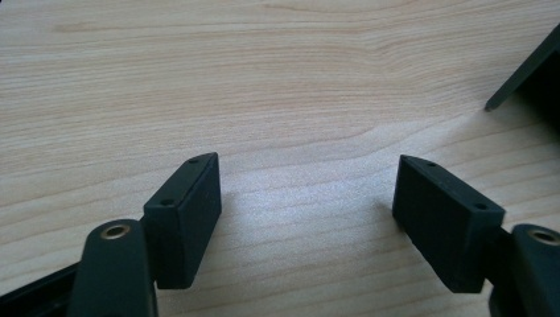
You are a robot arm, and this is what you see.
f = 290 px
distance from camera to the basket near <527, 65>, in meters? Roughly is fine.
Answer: ~0.11 meters
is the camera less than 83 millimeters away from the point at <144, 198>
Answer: No
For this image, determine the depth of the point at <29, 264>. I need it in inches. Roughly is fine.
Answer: ~4 inches
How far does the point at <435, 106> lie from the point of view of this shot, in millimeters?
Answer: ~133 millimeters
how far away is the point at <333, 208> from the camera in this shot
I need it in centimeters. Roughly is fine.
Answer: ~11 centimeters
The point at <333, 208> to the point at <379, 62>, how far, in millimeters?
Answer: ~83 millimeters
